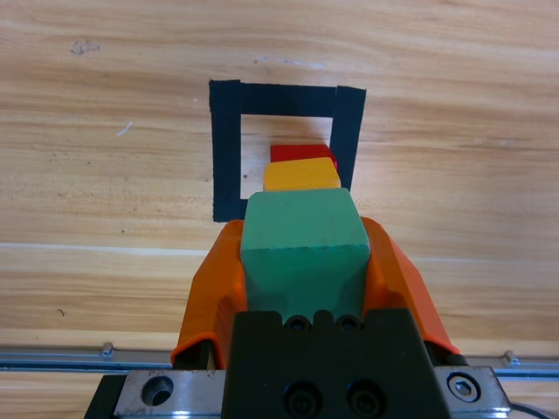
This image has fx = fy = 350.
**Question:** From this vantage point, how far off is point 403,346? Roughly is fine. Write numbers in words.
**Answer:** seven centimetres

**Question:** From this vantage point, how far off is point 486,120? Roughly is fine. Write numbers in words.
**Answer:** twenty-four centimetres

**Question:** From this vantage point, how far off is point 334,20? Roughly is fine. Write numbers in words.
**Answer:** twenty-one centimetres

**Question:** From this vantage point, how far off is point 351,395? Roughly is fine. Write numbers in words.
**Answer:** six centimetres

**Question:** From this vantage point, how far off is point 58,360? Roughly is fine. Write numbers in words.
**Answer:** thirty-one centimetres

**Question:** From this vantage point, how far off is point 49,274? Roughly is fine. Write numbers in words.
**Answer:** twenty-eight centimetres

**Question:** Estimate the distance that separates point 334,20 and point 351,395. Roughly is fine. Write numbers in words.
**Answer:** twenty-one centimetres

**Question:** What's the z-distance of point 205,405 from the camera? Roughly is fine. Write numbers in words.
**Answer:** seven centimetres

